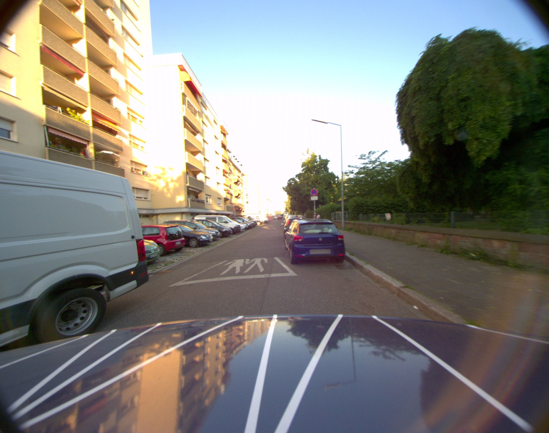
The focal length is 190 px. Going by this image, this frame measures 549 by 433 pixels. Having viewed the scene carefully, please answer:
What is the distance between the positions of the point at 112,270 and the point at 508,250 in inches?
310

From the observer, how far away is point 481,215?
30.5ft

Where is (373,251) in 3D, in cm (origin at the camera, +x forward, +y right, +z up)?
(746, 378, -128)

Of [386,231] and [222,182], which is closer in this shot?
[386,231]

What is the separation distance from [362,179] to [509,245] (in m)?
13.8

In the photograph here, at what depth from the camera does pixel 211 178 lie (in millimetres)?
30770

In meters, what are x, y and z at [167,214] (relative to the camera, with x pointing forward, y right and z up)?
(22.45, -12.62, 0.46)

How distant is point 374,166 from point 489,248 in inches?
429

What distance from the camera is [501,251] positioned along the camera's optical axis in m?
4.35

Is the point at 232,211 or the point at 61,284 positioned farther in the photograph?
the point at 232,211

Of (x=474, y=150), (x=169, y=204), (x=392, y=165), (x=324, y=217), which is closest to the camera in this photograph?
(x=474, y=150)

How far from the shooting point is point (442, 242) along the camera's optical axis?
600cm

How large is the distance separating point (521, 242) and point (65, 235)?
852cm

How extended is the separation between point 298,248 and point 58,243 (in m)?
4.80

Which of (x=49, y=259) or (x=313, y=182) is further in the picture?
(x=313, y=182)

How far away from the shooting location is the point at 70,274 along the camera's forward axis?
8.72 feet

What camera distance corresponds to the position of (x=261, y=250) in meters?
10.0

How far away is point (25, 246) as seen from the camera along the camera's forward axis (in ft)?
7.62

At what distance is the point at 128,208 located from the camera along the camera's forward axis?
3668 mm

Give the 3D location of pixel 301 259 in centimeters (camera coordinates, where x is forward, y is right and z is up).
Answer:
(564, 74, -119)

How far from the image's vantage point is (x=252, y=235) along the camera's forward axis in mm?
18880

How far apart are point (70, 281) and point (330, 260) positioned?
5.23 meters

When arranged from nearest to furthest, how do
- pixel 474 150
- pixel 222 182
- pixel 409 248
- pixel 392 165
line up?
pixel 474 150 → pixel 409 248 → pixel 392 165 → pixel 222 182
